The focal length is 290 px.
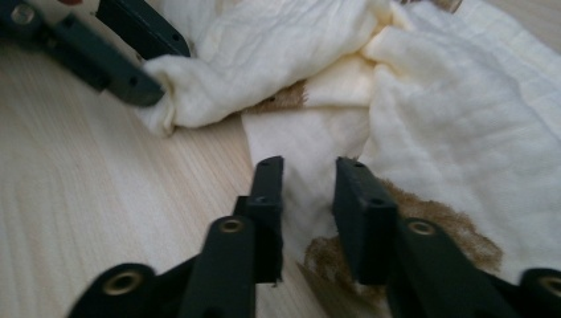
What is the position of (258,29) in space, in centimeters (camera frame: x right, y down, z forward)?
(-0.9, -5.4, 12.0)

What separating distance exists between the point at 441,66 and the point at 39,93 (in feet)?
0.65

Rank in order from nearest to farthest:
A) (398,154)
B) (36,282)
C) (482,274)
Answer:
(482,274) → (398,154) → (36,282)

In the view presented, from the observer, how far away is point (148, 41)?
0.421 ft

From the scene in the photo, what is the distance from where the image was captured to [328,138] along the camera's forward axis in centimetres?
10.4

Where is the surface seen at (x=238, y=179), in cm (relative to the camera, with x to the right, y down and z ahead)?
(-1.8, 0.9, 12.7)

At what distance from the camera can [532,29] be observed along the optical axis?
0.499ft

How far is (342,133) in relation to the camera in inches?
4.11

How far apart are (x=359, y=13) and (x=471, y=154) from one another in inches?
2.27

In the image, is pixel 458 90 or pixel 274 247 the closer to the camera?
pixel 274 247

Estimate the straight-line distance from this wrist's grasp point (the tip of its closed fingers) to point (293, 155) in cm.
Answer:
1.3

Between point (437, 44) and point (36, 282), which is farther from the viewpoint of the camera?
point (36, 282)

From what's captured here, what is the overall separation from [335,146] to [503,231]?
54 millimetres

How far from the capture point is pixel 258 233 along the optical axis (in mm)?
71

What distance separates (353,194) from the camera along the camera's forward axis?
7.5 centimetres

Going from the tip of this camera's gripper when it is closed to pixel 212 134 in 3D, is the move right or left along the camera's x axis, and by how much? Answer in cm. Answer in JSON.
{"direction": "left", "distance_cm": 4.1}

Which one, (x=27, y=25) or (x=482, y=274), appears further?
(x=27, y=25)

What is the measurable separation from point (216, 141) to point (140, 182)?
0.126 feet

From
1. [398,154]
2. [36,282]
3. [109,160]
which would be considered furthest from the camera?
[109,160]

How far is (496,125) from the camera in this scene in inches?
3.83

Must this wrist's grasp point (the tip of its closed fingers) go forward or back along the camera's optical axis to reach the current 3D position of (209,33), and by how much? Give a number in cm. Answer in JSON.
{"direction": "forward", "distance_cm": 3.3}

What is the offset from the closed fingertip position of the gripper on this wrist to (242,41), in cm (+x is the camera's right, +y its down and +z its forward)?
(-2.4, -5.5, 0.7)

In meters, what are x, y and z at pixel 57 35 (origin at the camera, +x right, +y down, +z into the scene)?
(-0.080, -0.045, 0.103)

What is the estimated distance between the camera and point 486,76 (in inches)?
3.38

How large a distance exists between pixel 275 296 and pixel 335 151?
5.7 centimetres

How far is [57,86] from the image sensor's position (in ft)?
0.53

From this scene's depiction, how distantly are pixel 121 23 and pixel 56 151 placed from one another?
0.234ft
